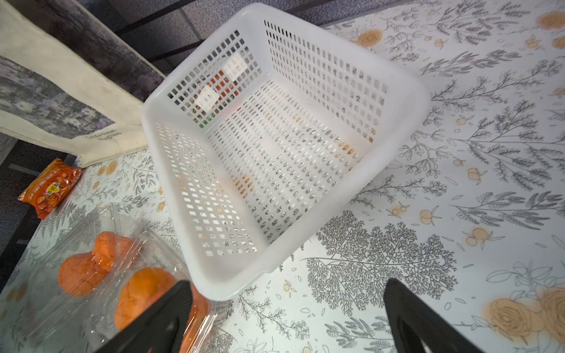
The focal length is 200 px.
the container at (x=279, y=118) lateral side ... Left
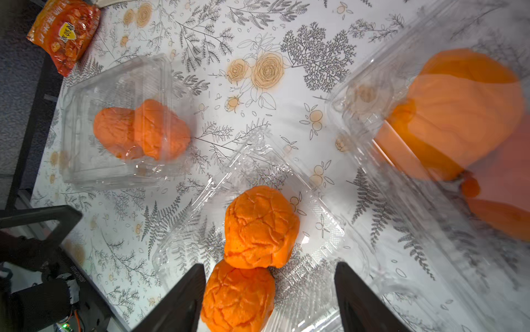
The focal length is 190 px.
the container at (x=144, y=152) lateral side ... Left
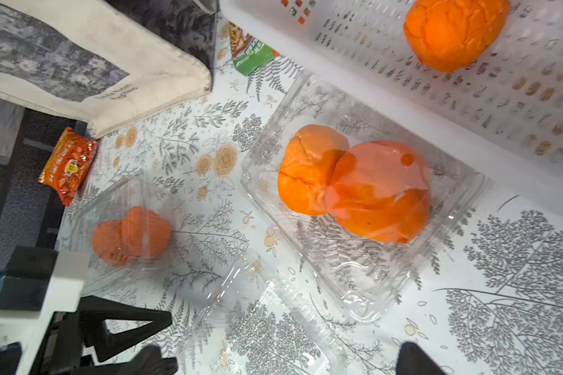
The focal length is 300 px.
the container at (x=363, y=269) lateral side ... Right
